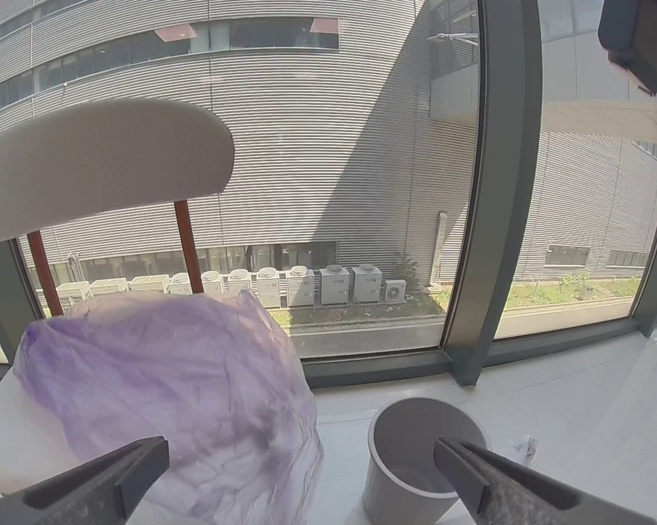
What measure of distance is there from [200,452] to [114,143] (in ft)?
1.547

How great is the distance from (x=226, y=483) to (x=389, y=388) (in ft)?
2.570

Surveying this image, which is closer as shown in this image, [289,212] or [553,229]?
[289,212]

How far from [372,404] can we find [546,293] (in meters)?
0.905

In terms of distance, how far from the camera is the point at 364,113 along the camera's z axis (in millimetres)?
725

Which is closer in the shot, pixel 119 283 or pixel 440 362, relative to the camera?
pixel 119 283

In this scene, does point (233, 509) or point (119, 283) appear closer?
point (233, 509)

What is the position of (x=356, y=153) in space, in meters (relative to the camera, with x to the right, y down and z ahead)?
(0.077, -0.292, 0.759)

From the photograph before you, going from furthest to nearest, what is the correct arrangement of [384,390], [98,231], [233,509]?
1. [384,390]
2. [98,231]
3. [233,509]

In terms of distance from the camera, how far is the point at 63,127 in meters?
0.328

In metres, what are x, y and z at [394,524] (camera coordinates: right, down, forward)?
(0.144, 0.491, 0.412)

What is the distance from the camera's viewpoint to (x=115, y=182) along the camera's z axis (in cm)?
40.9

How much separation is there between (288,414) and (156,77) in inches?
31.27

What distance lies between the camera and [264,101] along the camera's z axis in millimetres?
669

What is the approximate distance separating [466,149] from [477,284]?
1.296ft

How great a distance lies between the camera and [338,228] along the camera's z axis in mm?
820

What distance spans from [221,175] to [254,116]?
314 millimetres

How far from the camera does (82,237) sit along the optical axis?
0.657 m

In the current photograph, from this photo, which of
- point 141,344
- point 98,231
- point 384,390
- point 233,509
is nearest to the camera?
point 233,509

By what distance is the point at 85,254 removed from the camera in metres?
0.675

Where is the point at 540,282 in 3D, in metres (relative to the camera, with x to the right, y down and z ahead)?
(0.880, 0.057, 1.063)

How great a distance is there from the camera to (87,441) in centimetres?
16.5

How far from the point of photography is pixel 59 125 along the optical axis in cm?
32.4
